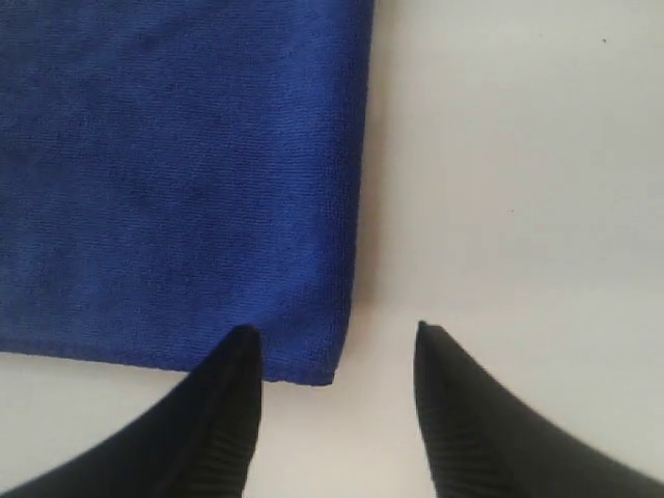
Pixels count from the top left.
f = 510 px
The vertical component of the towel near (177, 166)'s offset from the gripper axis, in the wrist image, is three centimetres up.
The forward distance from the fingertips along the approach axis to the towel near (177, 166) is eight centimetres.
